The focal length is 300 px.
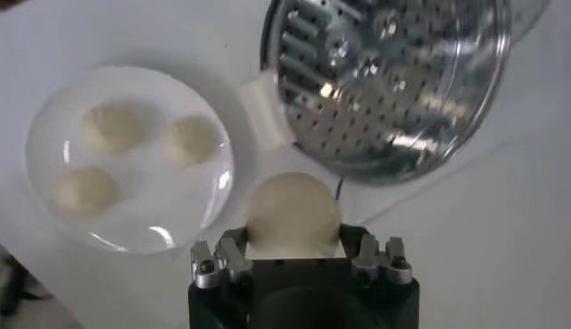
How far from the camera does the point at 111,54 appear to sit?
1.466 ft

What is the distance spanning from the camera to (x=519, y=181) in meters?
0.72

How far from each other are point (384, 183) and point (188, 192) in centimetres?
33.9

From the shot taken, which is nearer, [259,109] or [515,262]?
[259,109]

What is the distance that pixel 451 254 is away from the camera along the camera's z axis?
28.75 inches

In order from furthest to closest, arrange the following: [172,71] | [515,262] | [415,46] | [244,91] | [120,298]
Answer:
[515,262] → [120,298] → [172,71] → [415,46] → [244,91]

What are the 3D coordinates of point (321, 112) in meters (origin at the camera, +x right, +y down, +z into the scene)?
(0.046, -0.077, 0.394)

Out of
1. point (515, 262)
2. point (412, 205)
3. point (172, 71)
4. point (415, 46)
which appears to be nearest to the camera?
point (415, 46)

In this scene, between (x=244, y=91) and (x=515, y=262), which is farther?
(x=515, y=262)

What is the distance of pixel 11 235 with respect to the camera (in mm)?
483

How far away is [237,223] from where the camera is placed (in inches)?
22.83

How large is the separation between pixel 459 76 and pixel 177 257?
56.7cm

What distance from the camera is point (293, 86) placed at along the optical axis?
0.38 meters

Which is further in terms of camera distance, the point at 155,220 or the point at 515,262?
the point at 515,262

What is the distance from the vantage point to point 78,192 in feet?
1.60

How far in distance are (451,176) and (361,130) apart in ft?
1.26

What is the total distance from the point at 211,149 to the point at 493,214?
2.294 ft

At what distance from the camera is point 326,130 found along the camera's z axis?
401 mm

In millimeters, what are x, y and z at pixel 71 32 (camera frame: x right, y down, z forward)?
(-317, -201, 427)

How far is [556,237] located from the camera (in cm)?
80.9

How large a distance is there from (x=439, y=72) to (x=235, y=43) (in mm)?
319

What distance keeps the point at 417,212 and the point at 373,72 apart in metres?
0.41

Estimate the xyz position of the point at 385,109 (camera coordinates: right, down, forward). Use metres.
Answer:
(0.139, -0.085, 0.414)
